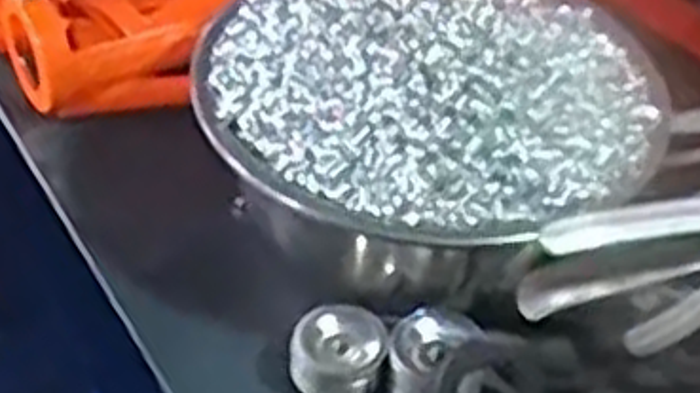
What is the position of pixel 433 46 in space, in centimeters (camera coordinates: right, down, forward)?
(3.3, -5.9, 49.3)

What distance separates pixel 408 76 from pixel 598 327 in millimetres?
125

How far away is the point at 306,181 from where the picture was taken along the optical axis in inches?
17.58

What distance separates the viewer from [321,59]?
480 millimetres

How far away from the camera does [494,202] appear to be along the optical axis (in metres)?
0.446

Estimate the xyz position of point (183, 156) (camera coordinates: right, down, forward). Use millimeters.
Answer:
(-74, -17, 562)

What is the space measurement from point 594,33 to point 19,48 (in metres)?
0.251

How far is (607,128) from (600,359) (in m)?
0.093

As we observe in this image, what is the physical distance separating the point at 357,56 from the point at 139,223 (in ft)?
0.437

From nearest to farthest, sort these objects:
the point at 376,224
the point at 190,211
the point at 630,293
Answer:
the point at 376,224
the point at 630,293
the point at 190,211

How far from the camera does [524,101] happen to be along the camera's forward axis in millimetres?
479

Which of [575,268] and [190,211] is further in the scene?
[190,211]

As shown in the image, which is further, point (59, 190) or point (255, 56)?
point (59, 190)

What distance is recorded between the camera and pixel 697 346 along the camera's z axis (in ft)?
1.578

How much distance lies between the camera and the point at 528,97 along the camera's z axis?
1.579ft

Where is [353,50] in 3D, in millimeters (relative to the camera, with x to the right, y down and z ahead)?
(2, -56, 483)

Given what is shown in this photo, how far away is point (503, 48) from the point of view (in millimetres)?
498

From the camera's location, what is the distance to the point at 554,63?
492 mm

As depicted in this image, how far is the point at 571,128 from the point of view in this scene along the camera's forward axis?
470mm

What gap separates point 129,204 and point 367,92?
0.466 ft

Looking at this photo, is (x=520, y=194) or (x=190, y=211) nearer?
(x=520, y=194)

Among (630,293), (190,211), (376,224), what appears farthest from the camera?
(190,211)

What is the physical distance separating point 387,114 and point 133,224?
145mm
